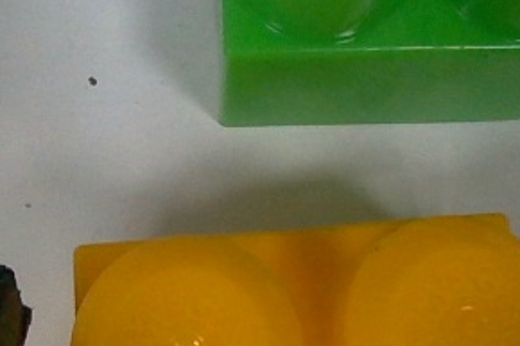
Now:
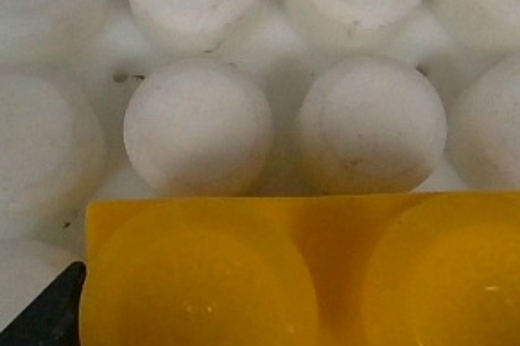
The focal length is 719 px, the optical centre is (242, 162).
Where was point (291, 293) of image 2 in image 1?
moved
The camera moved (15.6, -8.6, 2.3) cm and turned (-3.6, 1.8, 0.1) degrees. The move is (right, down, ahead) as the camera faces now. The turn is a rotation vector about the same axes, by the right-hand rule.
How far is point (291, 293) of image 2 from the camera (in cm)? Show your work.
Match in image 1: it moved, so can't triangulate
Estimated depth ≈ 7.6 cm
